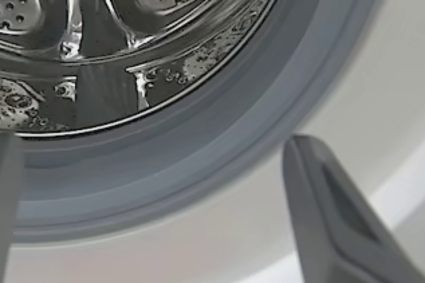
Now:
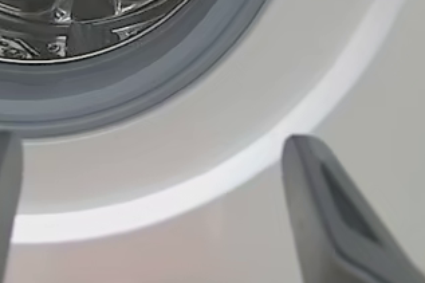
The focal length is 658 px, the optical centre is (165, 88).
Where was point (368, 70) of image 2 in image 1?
out of view
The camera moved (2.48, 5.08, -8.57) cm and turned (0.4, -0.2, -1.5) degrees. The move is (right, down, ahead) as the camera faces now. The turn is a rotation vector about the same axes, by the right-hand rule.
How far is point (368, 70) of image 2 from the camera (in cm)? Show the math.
In image 1: out of view, so can't triangulate
Depth by eye ≈ 42.0 cm
